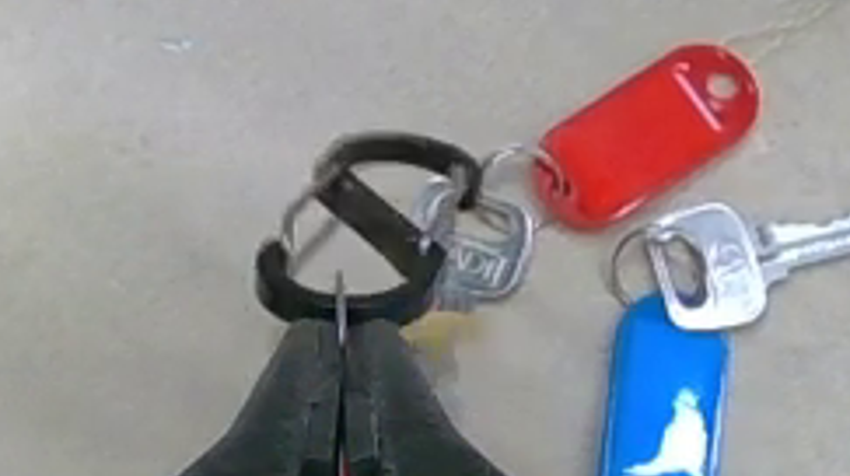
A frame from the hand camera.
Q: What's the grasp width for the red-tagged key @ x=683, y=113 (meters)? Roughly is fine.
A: Looks like 0.02 meters.
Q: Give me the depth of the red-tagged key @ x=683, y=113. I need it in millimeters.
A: The depth is 269 millimeters.
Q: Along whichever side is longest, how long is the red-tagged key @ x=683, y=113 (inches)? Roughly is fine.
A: I'd say 2 inches.
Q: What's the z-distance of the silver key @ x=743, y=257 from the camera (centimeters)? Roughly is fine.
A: That's 27 centimeters.
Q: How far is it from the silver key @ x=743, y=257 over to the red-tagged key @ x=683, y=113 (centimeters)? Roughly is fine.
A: My estimate is 3 centimeters.
